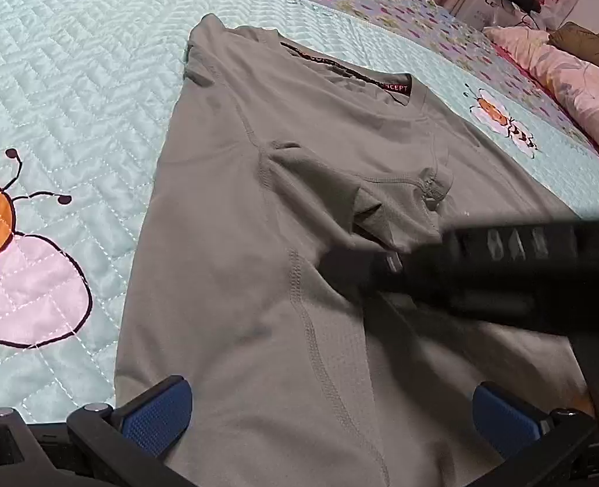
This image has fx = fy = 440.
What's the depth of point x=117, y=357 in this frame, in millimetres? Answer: Looks like 136 millimetres.
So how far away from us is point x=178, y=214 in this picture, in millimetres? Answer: It's about 188 millimetres away.
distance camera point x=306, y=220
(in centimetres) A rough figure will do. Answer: The camera is 22 centimetres from point x=306, y=220.
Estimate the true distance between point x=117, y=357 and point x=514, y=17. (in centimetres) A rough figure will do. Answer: approx 229 centimetres
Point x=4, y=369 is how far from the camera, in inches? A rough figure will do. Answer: Point x=4, y=369 sits about 5 inches away.
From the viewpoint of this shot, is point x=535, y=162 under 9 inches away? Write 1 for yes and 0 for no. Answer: 0
